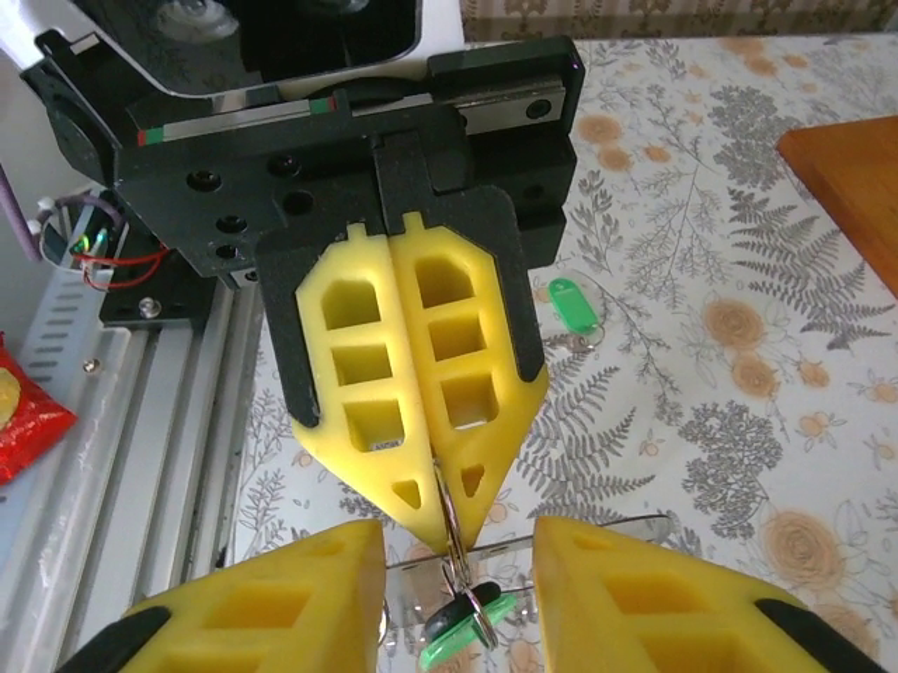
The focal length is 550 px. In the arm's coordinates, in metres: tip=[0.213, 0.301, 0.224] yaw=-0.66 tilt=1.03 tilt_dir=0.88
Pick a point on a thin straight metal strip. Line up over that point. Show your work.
Thin straight metal strip: pixel (163, 560)
Going straight down, the gripper lands at: (457, 558)
Gap right in the picture ≈ -0.151 m
Gap up in the picture ≈ 0.043 m
Picture right, in the arm's axes = (cos(yaw), sin(yaw)) = (cos(-0.66), sin(-0.66)) = (0.790, -0.613)
Picture up, in the arm's axes = (-sin(yaw), cos(yaw)) = (0.613, 0.790)
Move = gap right × picture right + gap up × picture up = -0.151 × (0.790, -0.613) + 0.043 × (0.613, 0.790) = (-0.093, 0.127) m
Target = tip + move = (0.213, 0.301) + (-0.093, 0.127) = (0.120, 0.428) m
Length of the move = √((-0.093)² + 0.127²) = 0.157 m
Lined up already (within 0.02 m)? 0.157 ≥ 0.02, so no
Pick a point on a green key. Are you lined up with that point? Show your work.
Green key: pixel (575, 309)
Going straight down, the gripper lands at: (457, 558)
Gap right in the picture ≈ 0.092 m
Gap up in the picture ≈ 0.200 m
Picture right, in the arm's axes = (cos(yaw), sin(yaw)) = (cos(-0.66), sin(-0.66)) = (0.790, -0.613)
Picture up, in the arm's axes = (-sin(yaw), cos(yaw)) = (0.613, 0.790)
Move = gap right × picture right + gap up × picture up = 0.092 × (0.790, -0.613) + 0.200 × (0.613, 0.790) = (0.195, 0.102) m
Target = tip + move = (0.213, 0.301) + (0.195, 0.102) = (0.408, 0.403) m
Length of the move = √(0.195² + 0.102²) = 0.220 m
Lined up (within 0.02 m)? 0.220 ≥ 0.02, so no
